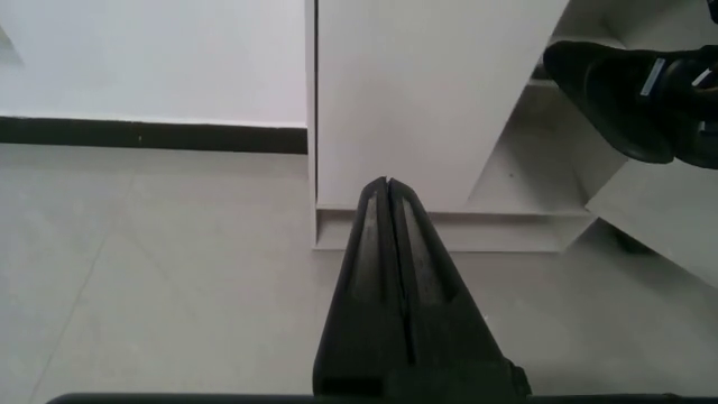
Q: Estimate the real-world distance between the spot at pixel (709,55) and the spot at pixel (571,258). Reply in plain English.
A: Just about 43.7 centimeters.
Q: Find the distance between the spot at pixel (571,258) and the camera. Reply in plain English.
A: 62.9 centimeters.
Q: How far does the spot at pixel (77,212) lie from the point of view of this shot? Reply in plain English.
A: 58.8 centimeters, roughly.
Q: distance camera the spot at pixel (206,383)
Reply in plain English.
A: 45.8 centimeters, roughly.
Q: Tell me the distance from the viewpoint to the spot at pixel (709,55). Reply in plain English.
A: Close to 25.8 centimeters.
